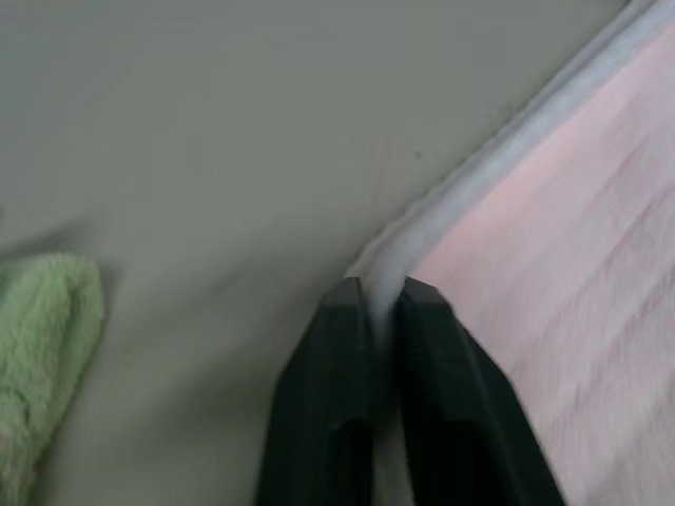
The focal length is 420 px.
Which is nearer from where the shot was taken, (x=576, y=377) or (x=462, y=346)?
(x=462, y=346)

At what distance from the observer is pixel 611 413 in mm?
93

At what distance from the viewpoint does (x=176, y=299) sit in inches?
5.11

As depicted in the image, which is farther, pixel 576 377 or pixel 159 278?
pixel 159 278

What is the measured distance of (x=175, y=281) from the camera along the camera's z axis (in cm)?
13.4

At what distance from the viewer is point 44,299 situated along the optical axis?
0.108 meters

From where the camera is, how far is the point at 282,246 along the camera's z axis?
136 mm

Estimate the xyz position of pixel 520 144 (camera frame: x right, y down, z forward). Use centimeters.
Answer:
(5.1, -3.1, 11.5)

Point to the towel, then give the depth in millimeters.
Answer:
(547, 274), 106 millimeters

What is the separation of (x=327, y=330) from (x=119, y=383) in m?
0.075

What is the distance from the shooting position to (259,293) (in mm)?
126

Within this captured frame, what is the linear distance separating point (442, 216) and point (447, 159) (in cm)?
3.4

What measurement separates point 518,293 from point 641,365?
1.27 inches

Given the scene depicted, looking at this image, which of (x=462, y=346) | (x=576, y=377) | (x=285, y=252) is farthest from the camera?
(x=285, y=252)

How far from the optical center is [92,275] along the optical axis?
11.9cm

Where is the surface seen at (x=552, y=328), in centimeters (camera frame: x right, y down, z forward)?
(5.2, 1.8, 10.1)

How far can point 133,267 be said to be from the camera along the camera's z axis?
138 mm
